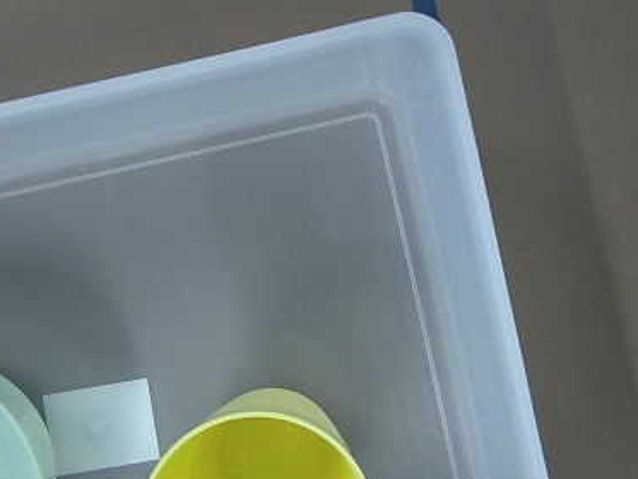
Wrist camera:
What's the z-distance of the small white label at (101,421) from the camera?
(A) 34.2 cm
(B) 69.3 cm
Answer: (A)
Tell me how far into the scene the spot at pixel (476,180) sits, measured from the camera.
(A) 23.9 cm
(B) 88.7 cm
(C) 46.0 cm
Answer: (A)
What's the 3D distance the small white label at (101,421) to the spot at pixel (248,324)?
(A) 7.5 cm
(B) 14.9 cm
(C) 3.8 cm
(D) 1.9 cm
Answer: (A)
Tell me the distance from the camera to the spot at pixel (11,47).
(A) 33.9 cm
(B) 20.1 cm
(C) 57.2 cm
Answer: (A)
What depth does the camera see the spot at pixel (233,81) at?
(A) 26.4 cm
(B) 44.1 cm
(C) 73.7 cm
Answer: (A)
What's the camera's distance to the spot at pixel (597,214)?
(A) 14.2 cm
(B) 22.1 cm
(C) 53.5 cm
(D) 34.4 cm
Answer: (D)
